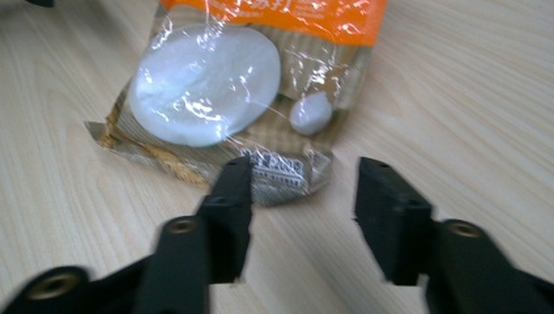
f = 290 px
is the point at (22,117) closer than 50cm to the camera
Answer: Yes
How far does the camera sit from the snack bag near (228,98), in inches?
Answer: 6.0
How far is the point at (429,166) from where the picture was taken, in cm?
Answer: 15.8
